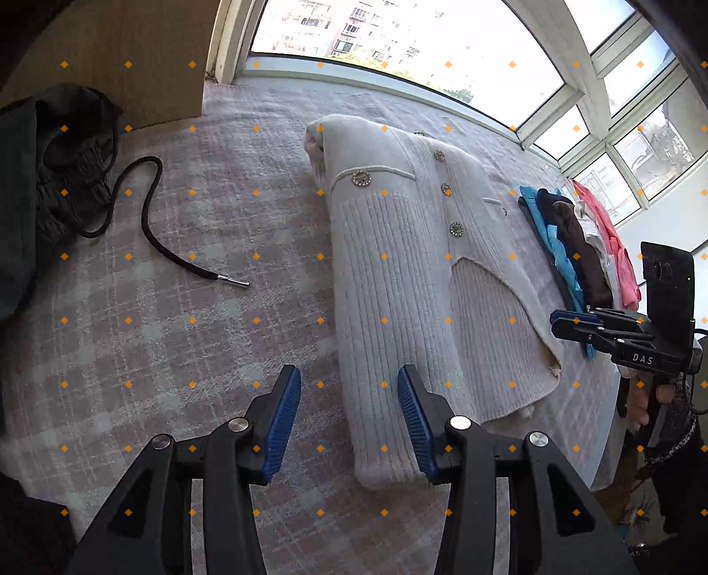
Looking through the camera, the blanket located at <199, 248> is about 0.146 metres away.
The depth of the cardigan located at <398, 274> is 0.152 metres.
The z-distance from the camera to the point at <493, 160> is 0.413 metres.
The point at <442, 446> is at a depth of 0.070 metres.
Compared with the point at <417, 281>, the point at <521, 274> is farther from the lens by 0.045 metres.
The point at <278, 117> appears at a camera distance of 0.217 metres.
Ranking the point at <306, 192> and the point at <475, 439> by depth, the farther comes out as the point at <306, 192>.
